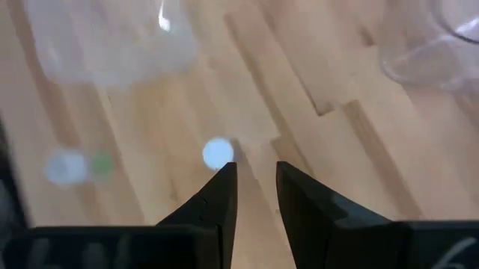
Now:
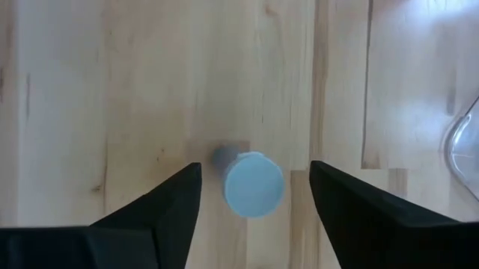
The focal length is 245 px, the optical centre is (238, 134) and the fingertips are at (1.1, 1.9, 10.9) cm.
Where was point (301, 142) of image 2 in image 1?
[268, 120]
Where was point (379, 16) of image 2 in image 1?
[281, 19]
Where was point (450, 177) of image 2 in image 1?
[401, 85]
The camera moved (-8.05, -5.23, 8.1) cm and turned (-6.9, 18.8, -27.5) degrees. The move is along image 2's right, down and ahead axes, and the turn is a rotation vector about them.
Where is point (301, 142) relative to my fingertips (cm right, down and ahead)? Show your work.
Same point in image 1: (268, 120)
Lens distortion: small
With the camera's turn undone = (268, 120) rotated by (6.9, -18.8, 27.5) degrees = (200, 87)
Shift in x = 200 - 301 = -101 px
Pixels from centre = 200 - 238 = -38 px
Depth = (focal length · move right - pixels from centre · move ahead) / shift = (245 · (-8.05) - (-38) · 8.1) / (-101) = (-1972.25 - (-307.8)) / (-101) = -1664.45 / (-101) = 16.5 cm
Right of the camera = (x - centre x) · depth / focal length = (301 - 238) · 16.5 / 245 = 4.2 cm
Down from the camera = (y - centre y) · depth / focal length = (142 - 134) · 16.5 / 245 = 0.5 cm
From the fingertips = (right, down, depth) - fingertips = (4.2, 0.5, 16.5) - (1.1, 1.9, 10.9) = (3.1, -1.4, 5.6) cm
If I closed now, would that point be between the fingertips? no
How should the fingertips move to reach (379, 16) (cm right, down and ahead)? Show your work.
Same point in image 1: (281, 19)
Lens distortion: small
With the camera's turn undone = (281, 19) rotated by (6.9, -18.8, 27.5) degrees = (260, 2)
Shift in x = 260 - 379 = -119 px
Pixels from centre = 260 - 238 = 22 px
Depth = (focal length · move right - pixels from centre · move ahead) / shift = (245 · (-8.05) - 22 · 8.1) / (-119) = (-1972.25 - 178.2) / (-119) = -2150.45 / (-119) = 18.1 cm
Right of the camera ≈ 10.6 cm
Down from the camera ≈ -8.9 cm
From the fingertips = (right, down, depth) - fingertips = (10.6, -8.9, 18.1) - (1.1, 1.9, 10.9) = (9.5, -10.8, 7.2) cm
If I closed now, would that point be between the fingertips? no
